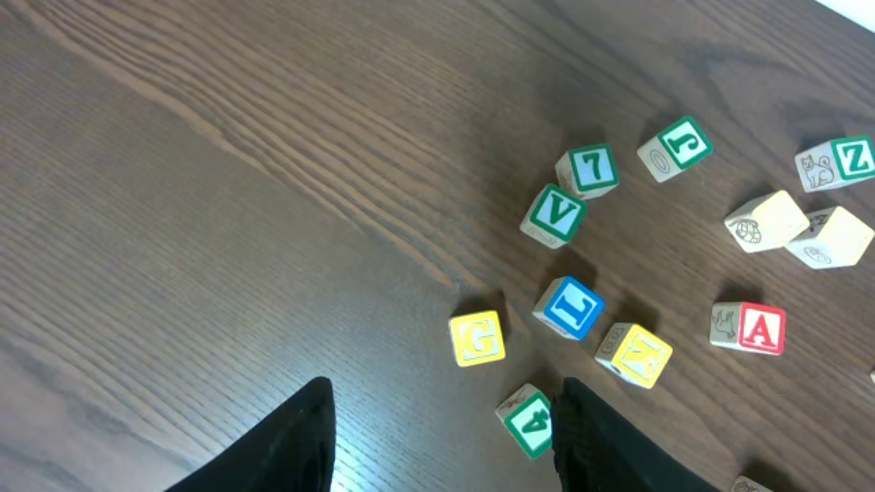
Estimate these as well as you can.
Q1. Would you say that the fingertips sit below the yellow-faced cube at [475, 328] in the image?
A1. Yes.

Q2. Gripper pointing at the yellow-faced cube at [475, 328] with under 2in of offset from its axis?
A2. No

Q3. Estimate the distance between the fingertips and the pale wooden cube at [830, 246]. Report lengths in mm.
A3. Something like 328mm.

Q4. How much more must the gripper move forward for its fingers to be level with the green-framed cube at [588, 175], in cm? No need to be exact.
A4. Estimated 21cm.

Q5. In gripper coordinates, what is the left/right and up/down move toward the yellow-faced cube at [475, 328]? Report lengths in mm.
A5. The gripper should go 21mm to the right and 95mm down.

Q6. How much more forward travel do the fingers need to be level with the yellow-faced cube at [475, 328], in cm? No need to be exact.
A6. Estimated 15cm.

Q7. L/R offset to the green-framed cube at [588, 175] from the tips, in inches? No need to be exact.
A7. 4in to the right or so.

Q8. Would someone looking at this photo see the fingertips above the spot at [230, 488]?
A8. Yes.

